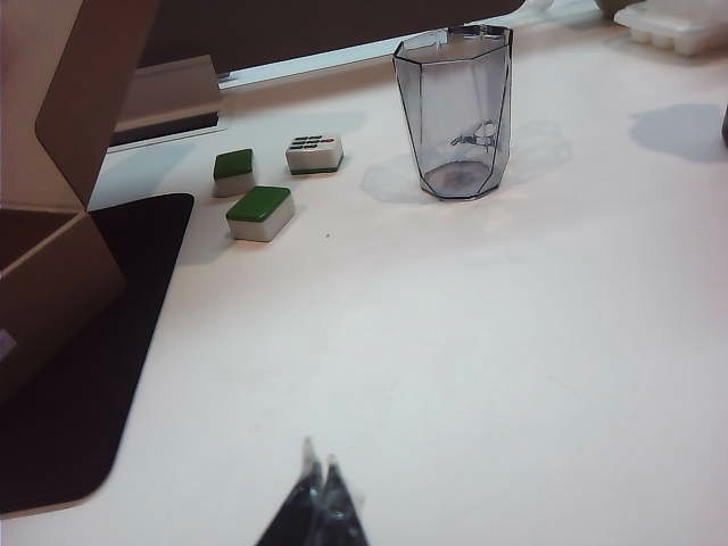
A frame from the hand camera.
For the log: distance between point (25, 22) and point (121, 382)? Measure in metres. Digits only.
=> 0.323
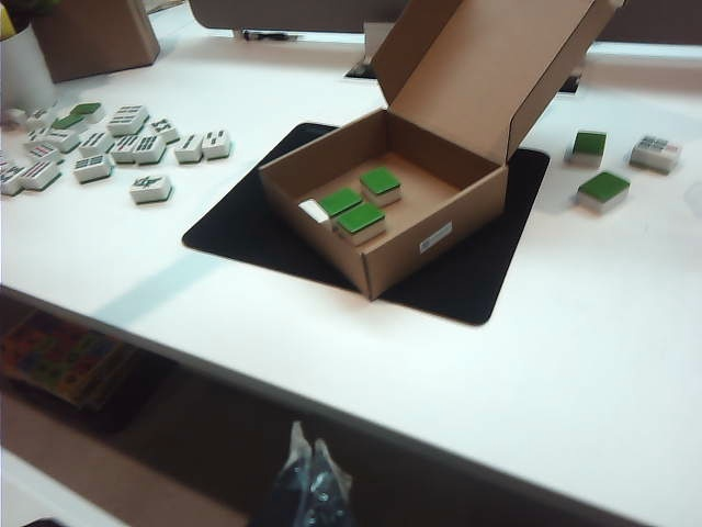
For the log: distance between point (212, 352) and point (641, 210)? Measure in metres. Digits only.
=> 0.456
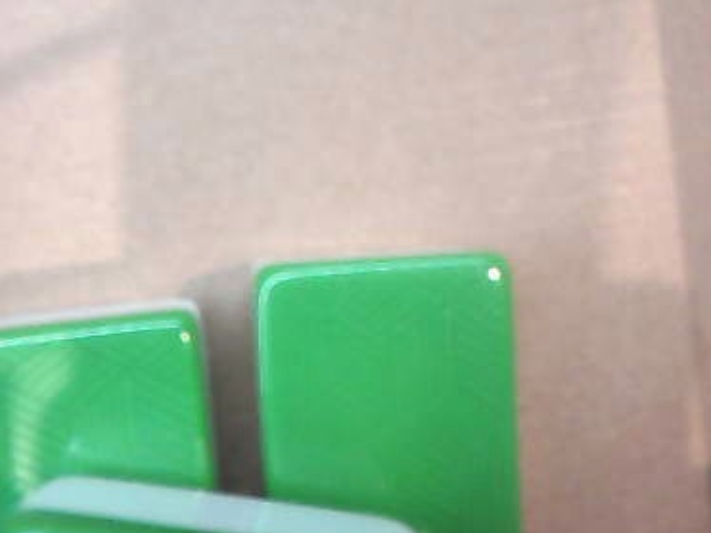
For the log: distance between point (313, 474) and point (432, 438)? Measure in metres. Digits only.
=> 0.015
